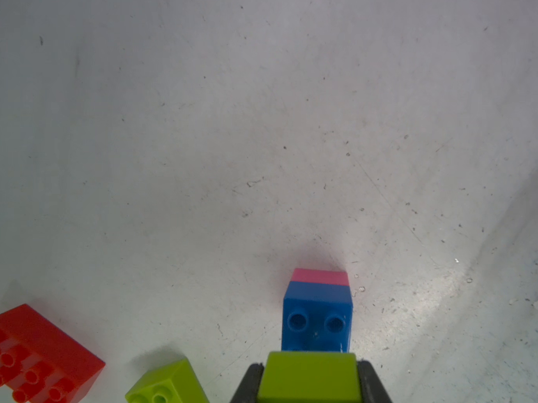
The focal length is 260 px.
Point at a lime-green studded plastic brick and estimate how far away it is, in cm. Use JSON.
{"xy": [308, 389], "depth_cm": 7.7}
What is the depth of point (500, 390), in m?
0.158
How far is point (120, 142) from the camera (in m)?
0.141
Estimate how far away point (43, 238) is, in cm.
15.4
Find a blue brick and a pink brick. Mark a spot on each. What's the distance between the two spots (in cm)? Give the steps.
Blue brick: pixel (316, 316), depth ≈ 11.2 cm
Pink brick: pixel (332, 277), depth ≈ 14.0 cm
Gap across the image ≈ 1.4 cm
Depth gap = 14.0 - 11.2 = 2.8 cm
Total distance = √(gap across the image² + depth gap²) = √(1.4² + 2.8²) = 3.1 cm
